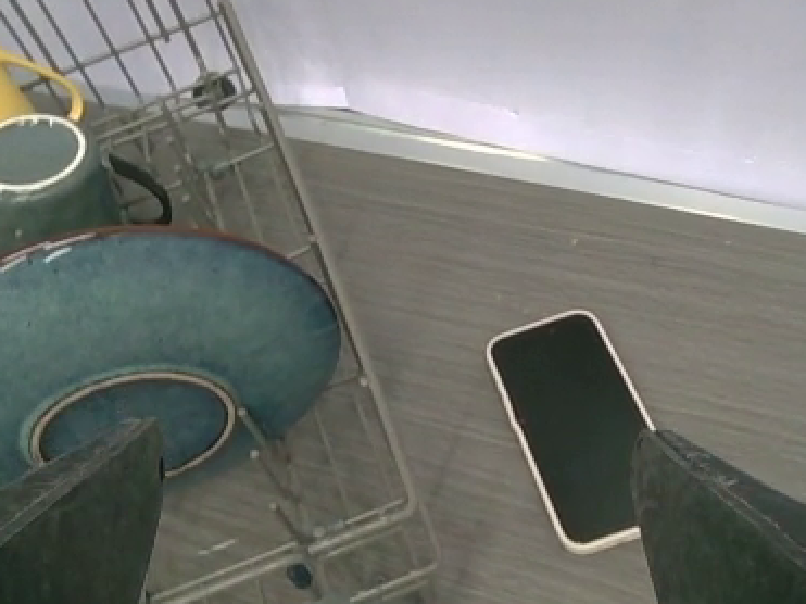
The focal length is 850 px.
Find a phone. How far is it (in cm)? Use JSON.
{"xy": [576, 411], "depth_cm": 51.3}
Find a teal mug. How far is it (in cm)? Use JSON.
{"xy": [38, 177], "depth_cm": 51.8}
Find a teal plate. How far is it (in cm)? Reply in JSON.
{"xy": [74, 335], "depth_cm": 34.1}
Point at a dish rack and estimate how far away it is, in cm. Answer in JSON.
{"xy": [342, 542], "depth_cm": 33.2}
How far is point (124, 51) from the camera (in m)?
0.67
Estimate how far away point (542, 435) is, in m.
0.51
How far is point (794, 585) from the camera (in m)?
0.09
